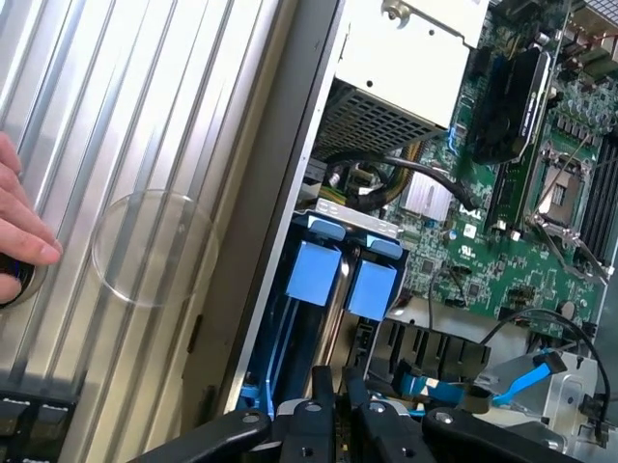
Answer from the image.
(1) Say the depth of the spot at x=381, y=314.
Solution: Seen from the camera, the spot at x=381, y=314 lies at a depth of 18.8 centimetres.
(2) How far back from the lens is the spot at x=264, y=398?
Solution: Looking through the camera, the spot at x=264, y=398 is about 19.2 centimetres away.
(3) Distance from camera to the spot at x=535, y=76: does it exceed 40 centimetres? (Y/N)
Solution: N
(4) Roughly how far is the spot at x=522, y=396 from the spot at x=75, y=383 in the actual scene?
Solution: Straight-line distance, the spot at x=522, y=396 to the spot at x=75, y=383: 36.0 centimetres.
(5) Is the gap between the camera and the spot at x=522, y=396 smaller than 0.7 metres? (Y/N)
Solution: Y
